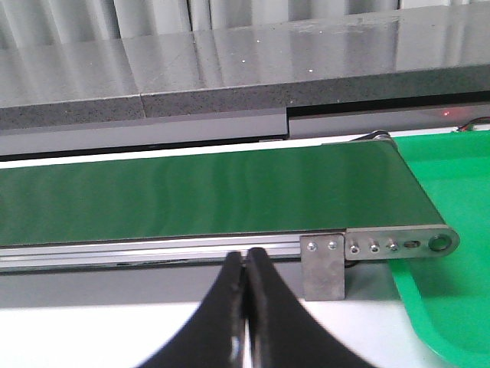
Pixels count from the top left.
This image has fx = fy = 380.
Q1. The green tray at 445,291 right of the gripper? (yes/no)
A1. yes

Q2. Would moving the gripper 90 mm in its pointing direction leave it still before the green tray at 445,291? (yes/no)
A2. yes

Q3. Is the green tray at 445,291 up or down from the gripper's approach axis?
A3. down

